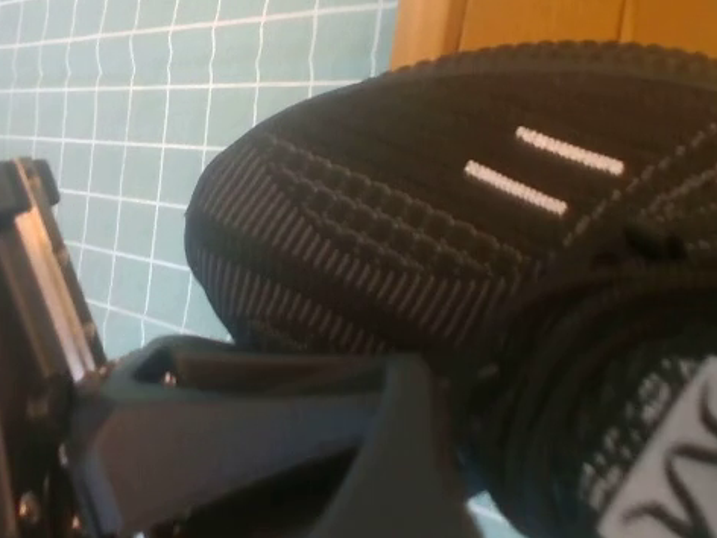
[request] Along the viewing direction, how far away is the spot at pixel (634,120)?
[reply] roughly 179 mm
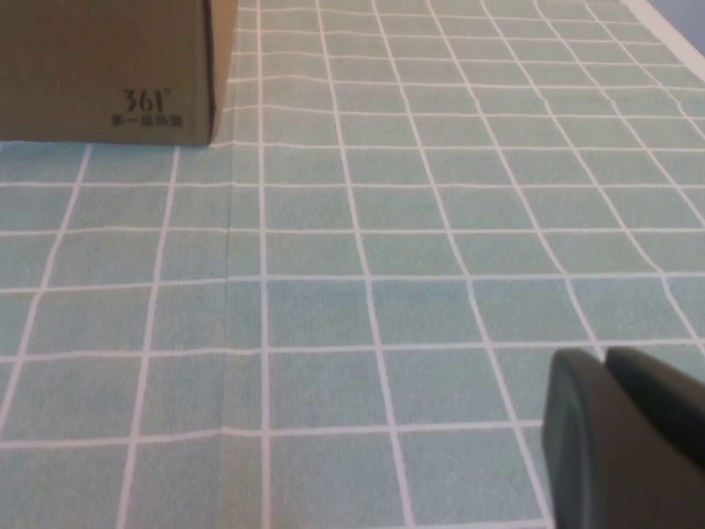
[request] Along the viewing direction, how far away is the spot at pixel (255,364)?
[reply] roughly 270 mm
